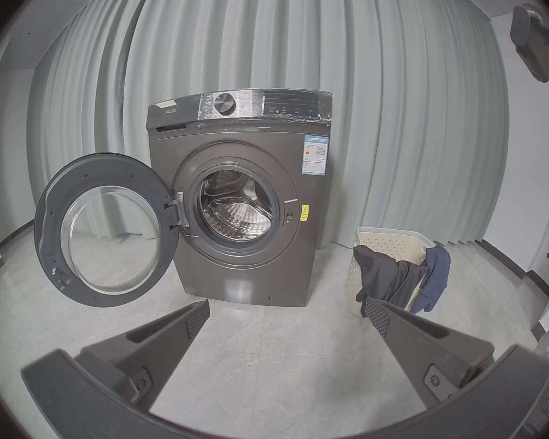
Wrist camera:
point (299, 295) depth value = 66.8 cm.
closer: point (339, 239) or point (372, 182) = Point (372, 182).
point (350, 166) behind point (273, 69) (depth) = 26.8 cm.
point (376, 274) camera depth = 49.7 cm.
point (173, 219) distance to camera = 51.6 cm.
true distance point (376, 274) to point (273, 69) = 110.4 cm.
